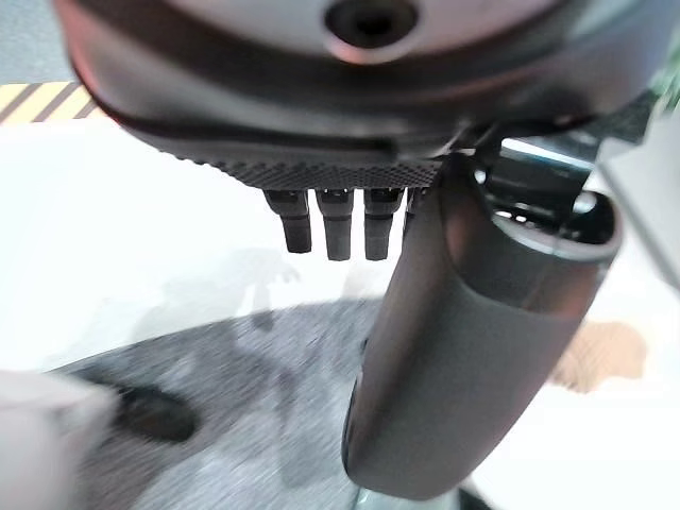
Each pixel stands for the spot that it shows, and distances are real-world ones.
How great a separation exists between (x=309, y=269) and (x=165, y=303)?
27.4 cm

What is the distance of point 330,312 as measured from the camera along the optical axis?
27.31 inches

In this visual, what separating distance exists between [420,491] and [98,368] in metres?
0.610

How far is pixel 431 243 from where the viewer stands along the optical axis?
0.063m

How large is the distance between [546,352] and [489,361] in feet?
0.035

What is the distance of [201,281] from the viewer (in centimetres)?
60.2

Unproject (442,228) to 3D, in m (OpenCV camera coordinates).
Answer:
(0.016, -0.007, 0.060)

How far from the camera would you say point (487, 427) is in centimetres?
7.4

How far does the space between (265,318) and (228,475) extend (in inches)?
10.53

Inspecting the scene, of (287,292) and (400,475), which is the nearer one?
(400,475)

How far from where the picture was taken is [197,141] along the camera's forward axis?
0.063m

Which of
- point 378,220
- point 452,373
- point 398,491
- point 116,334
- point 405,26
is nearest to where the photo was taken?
point 405,26

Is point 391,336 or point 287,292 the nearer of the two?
point 391,336

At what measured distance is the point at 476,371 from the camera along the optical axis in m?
0.066

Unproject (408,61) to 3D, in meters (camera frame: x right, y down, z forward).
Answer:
(0.007, -0.029, 0.046)

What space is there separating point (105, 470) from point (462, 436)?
629mm

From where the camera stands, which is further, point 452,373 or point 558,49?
point 452,373

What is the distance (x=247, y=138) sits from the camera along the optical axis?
62 millimetres

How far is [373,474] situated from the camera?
0.291ft

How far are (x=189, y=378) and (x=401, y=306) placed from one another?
1.949 ft

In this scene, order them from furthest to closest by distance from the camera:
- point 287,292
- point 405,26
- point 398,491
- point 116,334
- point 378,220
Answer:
point 287,292 > point 116,334 > point 378,220 > point 398,491 > point 405,26

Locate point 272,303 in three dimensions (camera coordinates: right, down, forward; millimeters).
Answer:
(-170, 72, 645)

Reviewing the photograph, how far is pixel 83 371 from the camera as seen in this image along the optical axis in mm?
503
